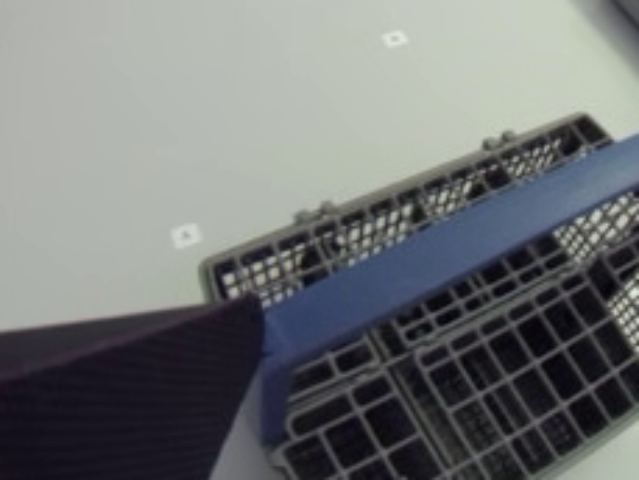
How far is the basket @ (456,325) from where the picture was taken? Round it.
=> 26 cm.
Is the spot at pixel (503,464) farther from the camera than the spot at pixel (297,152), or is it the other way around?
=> The spot at pixel (297,152).
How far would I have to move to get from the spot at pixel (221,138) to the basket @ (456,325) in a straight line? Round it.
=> 25 cm.
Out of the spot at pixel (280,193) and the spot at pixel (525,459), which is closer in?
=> The spot at pixel (525,459).
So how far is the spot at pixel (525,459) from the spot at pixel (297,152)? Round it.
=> 27 cm.
